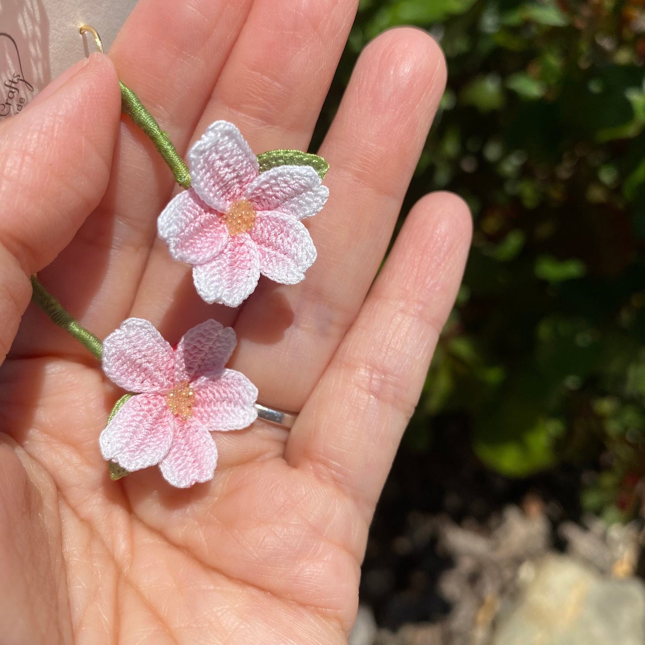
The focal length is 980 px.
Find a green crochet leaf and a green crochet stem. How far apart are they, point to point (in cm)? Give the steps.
Green crochet leaf: at (114, 464), depth ≈ 17.1 cm
Green crochet stem: at (155, 135), depth ≈ 17.1 cm
Difference across the image ≈ 5.8 cm
Depth difference = 17.1 − 17.1 = 0.0 cm
Total distance = √(difference across the image² + depth difference²) = √(5.8² + 0.0²) = 5.8 cm
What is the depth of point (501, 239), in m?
0.242
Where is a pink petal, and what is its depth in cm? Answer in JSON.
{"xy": [222, 165], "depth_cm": 16.6}
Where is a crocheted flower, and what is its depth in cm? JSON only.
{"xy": [240, 218], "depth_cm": 17.5}
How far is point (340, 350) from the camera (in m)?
0.194
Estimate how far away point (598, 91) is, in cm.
18.6
